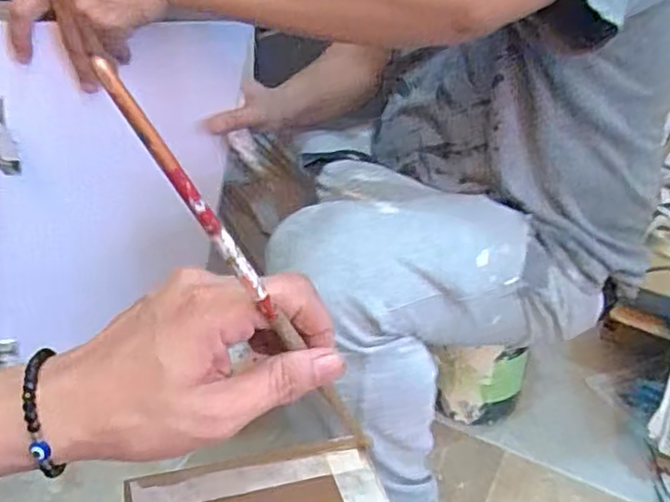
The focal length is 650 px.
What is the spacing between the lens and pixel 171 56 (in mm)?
682

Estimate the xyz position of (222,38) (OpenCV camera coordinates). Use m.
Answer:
(-0.117, -0.221, 0.675)

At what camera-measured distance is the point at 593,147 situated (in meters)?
0.734

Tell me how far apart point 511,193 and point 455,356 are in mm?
342

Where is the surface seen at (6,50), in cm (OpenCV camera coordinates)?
(-28.4, -17.3, 55.0)

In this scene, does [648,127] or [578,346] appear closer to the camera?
[648,127]

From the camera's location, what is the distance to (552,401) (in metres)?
1.142

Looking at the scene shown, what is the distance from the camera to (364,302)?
0.573 meters

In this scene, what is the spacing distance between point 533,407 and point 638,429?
0.171 m

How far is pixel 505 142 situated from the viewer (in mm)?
714

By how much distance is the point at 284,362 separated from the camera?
1.027 ft

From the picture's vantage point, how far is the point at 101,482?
2.950 feet

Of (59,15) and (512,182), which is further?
(512,182)

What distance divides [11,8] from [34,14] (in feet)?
0.064

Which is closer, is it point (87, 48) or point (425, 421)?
point (87, 48)

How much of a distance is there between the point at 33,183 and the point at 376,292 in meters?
0.362

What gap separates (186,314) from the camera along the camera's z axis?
0.291 m

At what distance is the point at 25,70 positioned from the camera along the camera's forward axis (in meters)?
0.567

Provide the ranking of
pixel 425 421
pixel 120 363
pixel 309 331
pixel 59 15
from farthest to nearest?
1. pixel 425 421
2. pixel 59 15
3. pixel 309 331
4. pixel 120 363

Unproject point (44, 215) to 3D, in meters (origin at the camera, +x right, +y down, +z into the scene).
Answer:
(-0.305, -0.037, 0.671)

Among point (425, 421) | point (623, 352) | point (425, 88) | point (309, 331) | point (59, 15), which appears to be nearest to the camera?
point (309, 331)

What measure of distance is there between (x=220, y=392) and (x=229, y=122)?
18.67 inches

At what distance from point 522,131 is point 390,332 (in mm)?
272
